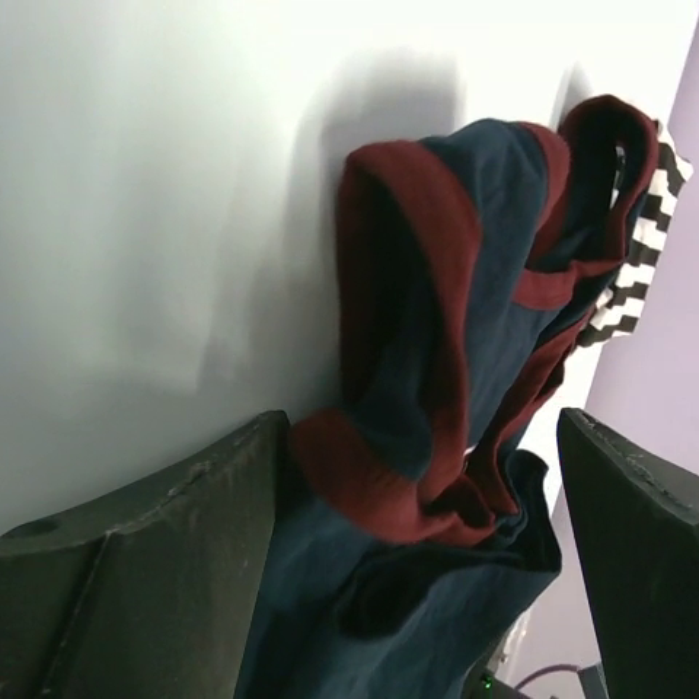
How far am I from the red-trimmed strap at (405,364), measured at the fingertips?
0.014 meters.
